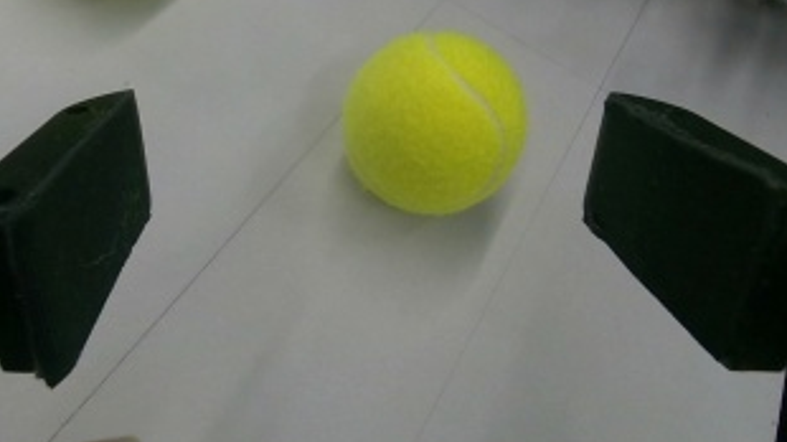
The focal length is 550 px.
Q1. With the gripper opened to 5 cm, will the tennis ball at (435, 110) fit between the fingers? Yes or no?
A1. No

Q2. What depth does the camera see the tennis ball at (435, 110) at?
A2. Around 0.174 m

